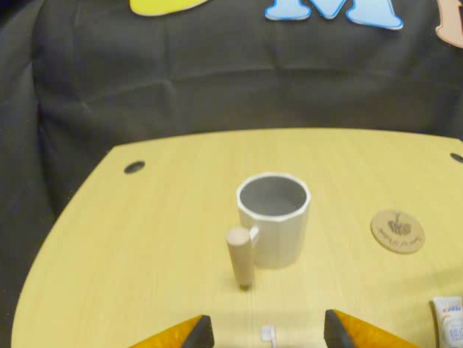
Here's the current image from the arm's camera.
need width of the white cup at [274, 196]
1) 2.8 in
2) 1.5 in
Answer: 1
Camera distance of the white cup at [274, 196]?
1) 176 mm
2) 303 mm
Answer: 2
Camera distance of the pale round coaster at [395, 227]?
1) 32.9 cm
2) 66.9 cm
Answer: 1
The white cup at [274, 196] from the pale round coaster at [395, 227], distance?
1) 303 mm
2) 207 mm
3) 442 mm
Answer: 2
